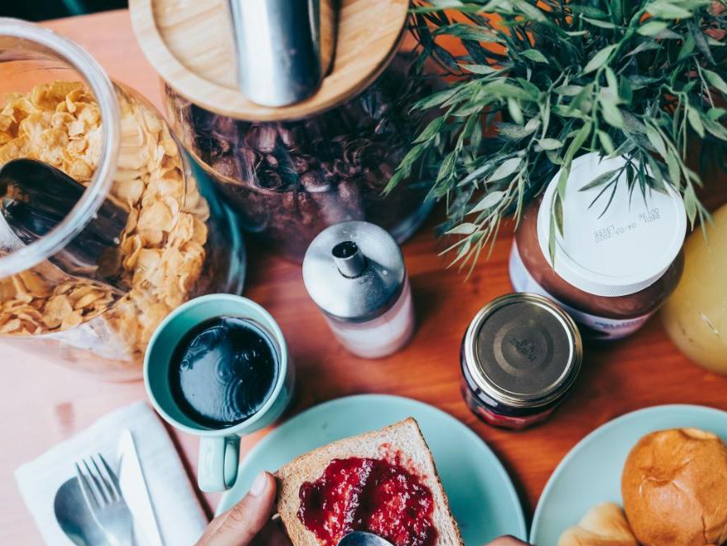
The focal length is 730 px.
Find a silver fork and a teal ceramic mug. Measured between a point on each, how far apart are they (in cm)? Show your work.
Silver fork: pixel (115, 527), depth ≈ 49.8 cm
Teal ceramic mug: pixel (168, 405), depth ≈ 45.6 cm
Offset across the image ≈ 10.0 cm
Depth offset = 49.8 - 45.6 = 4.2 cm
Straight-line distance = √(offset across the image² + depth offset²) = √(10.0² + 4.2²) = 10.8 cm
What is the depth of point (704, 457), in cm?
45.4
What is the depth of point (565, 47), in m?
0.386
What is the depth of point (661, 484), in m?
0.462
